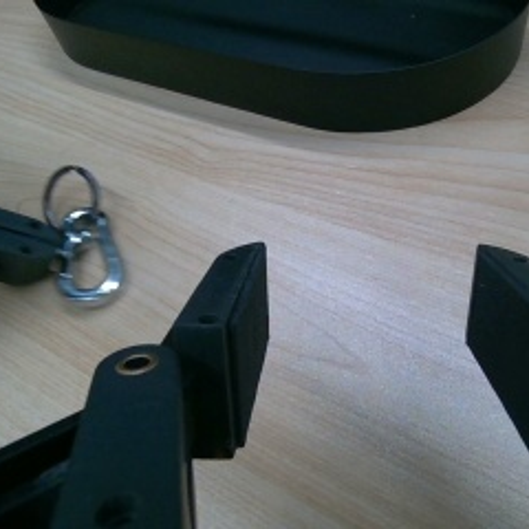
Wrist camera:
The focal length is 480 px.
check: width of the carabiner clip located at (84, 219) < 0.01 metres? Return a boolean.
False
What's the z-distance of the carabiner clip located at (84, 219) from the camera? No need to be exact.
0.20 metres
